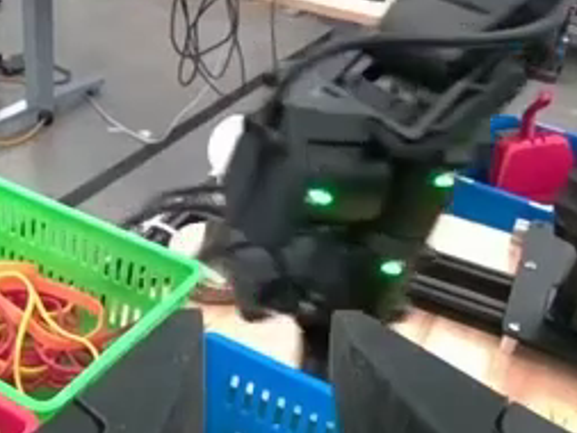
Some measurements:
What's the z-distance of pixel (368, 379) from the camera?
(A) 9 cm (B) 5 cm
A

What's the z-distance of pixel (33, 121) from the camera?
(A) 73 cm (B) 279 cm (C) 547 cm (D) 143 cm
B

What's the z-distance of pixel (441, 105) from the camera?
(A) 9 cm (B) 37 cm (C) 5 cm (D) 18 cm
B

What's the z-distance of pixel (329, 183) from the camera?
(A) 36 cm (B) 19 cm
A

What's the z-distance of pixel (553, 363) from the camera?
(A) 92 cm (B) 136 cm (C) 63 cm (D) 43 cm
C

